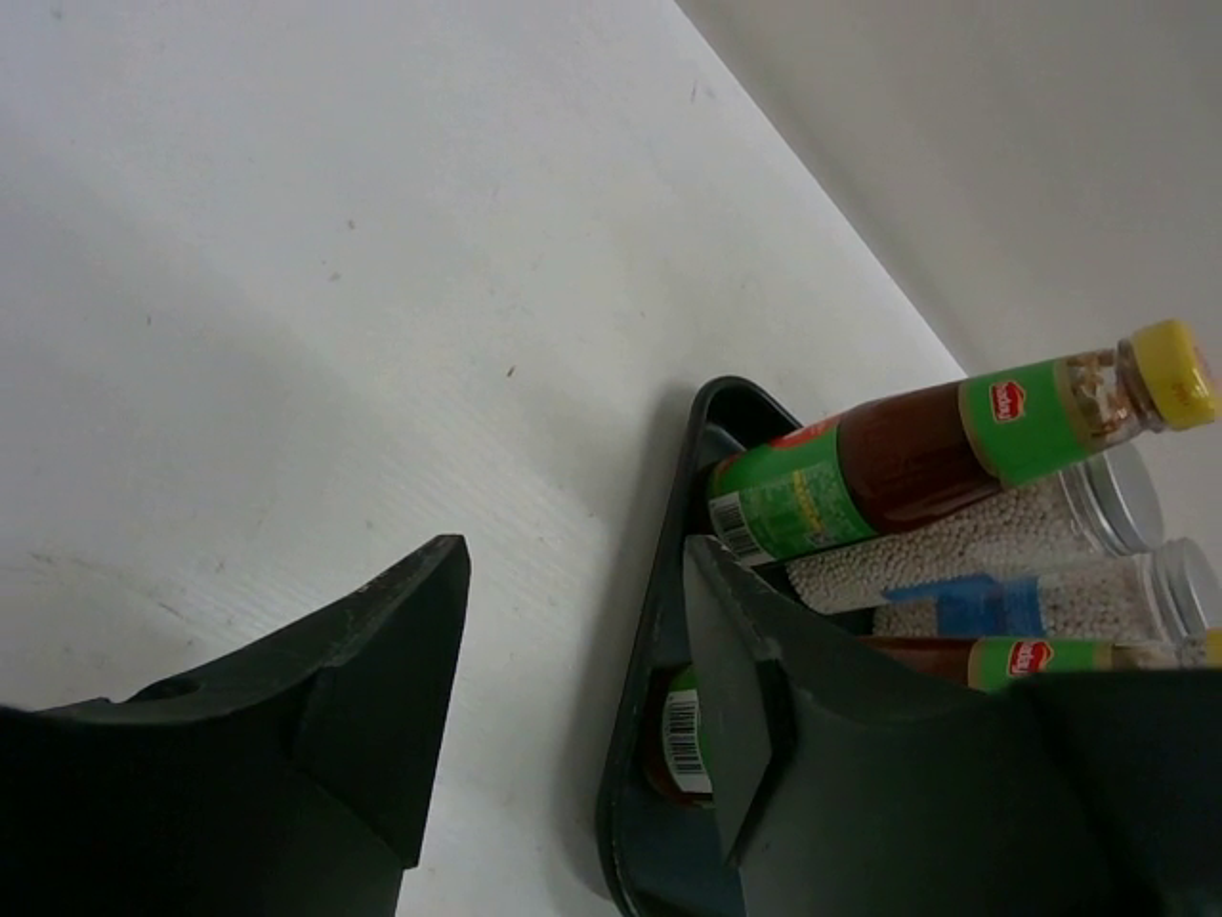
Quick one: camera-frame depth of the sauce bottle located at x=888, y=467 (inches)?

10.5

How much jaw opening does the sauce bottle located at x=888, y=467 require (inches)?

1.7

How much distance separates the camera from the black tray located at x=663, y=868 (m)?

0.270

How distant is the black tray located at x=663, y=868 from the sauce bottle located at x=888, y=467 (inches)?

6.6

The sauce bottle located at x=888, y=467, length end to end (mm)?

183

